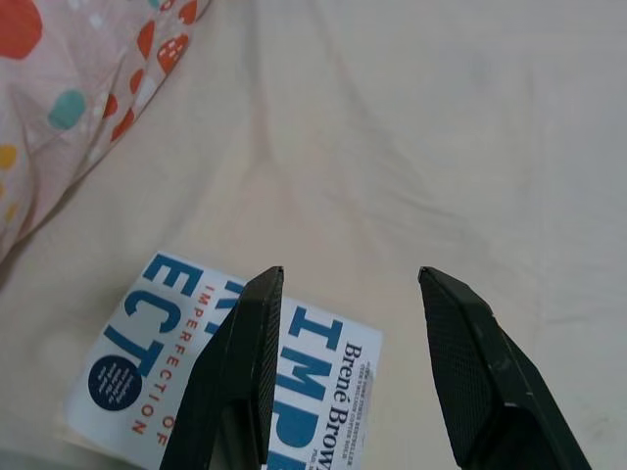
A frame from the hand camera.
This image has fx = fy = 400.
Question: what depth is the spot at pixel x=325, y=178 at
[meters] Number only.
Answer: 0.372

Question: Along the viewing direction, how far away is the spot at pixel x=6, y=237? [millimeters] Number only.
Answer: 265

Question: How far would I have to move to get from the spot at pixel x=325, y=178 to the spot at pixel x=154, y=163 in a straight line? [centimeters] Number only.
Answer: 15.5

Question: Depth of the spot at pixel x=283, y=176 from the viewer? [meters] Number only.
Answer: 0.365

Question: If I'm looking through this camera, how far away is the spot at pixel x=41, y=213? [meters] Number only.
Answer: 0.294

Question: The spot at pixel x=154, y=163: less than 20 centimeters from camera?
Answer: no

